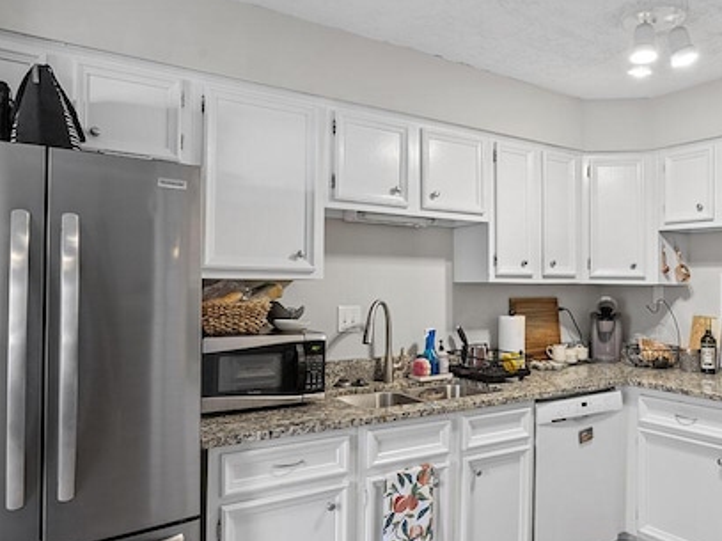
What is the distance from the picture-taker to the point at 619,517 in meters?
2.91

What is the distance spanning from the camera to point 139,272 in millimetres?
1699

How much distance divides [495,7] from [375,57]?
61 centimetres

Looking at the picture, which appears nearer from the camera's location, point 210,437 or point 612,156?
point 210,437

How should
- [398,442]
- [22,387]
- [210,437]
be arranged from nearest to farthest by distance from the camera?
[22,387] → [210,437] → [398,442]

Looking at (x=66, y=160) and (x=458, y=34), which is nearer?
(x=66, y=160)

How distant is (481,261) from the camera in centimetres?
307

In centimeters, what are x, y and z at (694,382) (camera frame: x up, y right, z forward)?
(-56, 168, 278)

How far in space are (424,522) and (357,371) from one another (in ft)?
2.68

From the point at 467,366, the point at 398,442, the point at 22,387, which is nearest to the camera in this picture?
the point at 22,387

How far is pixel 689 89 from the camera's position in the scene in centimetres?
319

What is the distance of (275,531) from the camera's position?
2.03 meters

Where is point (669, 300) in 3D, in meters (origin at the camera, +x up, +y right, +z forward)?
(-0.19, 1.93, 3.45)

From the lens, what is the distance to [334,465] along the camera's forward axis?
7.00 ft

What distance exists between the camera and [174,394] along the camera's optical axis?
5.73 ft

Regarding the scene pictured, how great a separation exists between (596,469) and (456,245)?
1375 mm

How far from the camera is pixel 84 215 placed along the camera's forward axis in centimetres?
162

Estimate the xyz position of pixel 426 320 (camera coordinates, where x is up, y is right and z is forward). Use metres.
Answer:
(-0.27, 0.37, 3.14)

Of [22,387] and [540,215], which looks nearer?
[22,387]

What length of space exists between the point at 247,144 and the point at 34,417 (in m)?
1.26

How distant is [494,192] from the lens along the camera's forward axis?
305 centimetres

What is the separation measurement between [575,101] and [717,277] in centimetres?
134

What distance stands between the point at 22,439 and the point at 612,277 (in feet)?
9.81
